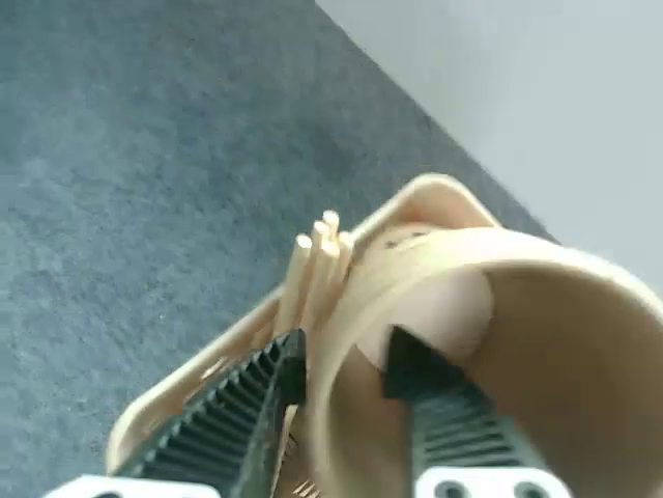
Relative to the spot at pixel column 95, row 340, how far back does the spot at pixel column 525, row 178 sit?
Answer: Roughly 0.116m
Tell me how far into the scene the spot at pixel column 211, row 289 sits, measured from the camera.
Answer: Roughly 0.296m
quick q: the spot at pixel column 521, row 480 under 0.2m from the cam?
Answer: Yes
